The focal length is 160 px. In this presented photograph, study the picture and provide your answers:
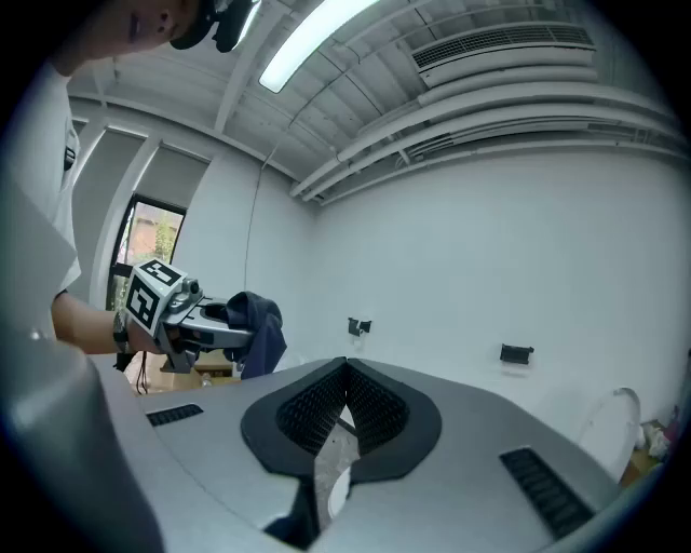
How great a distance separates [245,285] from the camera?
5.184 ft

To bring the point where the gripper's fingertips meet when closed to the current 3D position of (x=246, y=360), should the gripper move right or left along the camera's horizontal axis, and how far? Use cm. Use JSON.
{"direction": "left", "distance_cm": 13.1}

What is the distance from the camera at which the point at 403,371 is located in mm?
86

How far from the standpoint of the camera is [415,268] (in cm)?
117.0

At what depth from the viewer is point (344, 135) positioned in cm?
137.4

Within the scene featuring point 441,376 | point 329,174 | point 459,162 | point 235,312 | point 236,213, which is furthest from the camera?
point 329,174

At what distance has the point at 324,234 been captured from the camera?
6.662 ft

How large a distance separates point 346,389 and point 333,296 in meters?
1.603

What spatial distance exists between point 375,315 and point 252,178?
6.616ft

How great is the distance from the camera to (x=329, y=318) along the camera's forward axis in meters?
1.654

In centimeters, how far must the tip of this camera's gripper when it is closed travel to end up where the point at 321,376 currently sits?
2.7

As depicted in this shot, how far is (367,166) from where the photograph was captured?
5.784ft

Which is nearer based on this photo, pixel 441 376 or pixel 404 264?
pixel 441 376

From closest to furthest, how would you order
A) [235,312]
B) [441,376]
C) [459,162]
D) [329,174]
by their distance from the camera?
1. [235,312]
2. [441,376]
3. [459,162]
4. [329,174]

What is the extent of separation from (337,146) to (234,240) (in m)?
1.515

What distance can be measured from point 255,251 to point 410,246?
5.192 feet

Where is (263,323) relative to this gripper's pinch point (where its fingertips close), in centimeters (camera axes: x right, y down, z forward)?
(-10.8, 0.8, 9.9)

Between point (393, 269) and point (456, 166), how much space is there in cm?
104.0

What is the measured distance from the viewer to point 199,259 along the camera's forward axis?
1236mm

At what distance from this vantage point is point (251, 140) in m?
1.289

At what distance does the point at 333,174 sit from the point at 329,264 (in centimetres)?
103.4

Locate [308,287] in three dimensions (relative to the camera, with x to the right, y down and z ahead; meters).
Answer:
(-0.494, 0.110, 2.006)

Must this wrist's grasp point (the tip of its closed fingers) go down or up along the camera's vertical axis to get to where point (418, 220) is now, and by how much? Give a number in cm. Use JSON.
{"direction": "up", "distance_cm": 52.7}

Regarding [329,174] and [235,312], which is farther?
[329,174]

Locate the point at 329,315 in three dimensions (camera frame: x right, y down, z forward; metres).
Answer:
(-0.184, 0.383, 1.661)

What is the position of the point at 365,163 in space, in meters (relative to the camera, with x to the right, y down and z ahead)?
(0.167, -1.083, 1.334)

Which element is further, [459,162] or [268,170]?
[268,170]
